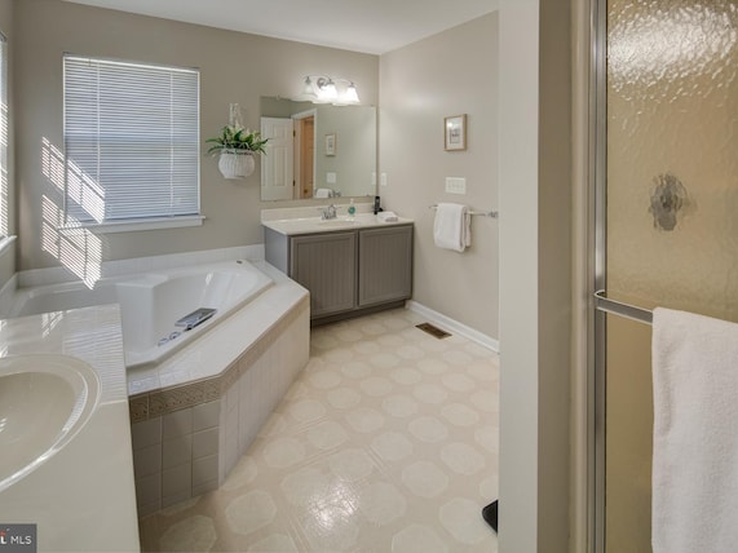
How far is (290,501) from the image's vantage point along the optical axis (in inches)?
72.6

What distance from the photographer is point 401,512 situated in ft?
5.93

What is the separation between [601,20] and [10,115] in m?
3.26

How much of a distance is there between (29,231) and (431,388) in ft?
9.31

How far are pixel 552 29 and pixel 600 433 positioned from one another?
104cm

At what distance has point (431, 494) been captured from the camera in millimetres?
1908

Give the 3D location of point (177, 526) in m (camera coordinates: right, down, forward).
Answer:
(-0.73, 0.95, 1.71)

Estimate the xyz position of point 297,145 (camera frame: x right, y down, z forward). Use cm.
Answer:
(-64, -118, 407)

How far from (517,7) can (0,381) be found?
63.7 inches

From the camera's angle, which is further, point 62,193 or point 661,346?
point 62,193

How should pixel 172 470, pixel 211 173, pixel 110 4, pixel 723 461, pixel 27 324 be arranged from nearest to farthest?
pixel 723 461 → pixel 27 324 → pixel 172 470 → pixel 110 4 → pixel 211 173

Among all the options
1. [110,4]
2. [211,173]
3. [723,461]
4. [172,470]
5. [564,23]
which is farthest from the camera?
[211,173]

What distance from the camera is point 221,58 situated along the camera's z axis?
358 centimetres

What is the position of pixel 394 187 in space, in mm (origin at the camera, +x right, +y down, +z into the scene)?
(247, -853, 4392)

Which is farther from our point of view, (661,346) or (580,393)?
(580,393)

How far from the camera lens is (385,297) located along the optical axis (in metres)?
4.15

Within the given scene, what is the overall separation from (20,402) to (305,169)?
329 centimetres

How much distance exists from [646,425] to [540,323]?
323 mm

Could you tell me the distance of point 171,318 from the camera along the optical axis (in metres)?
3.25

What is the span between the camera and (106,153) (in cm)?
323

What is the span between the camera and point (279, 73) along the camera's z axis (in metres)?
3.87

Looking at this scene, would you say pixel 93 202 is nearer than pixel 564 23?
No

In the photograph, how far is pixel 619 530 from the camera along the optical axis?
117cm
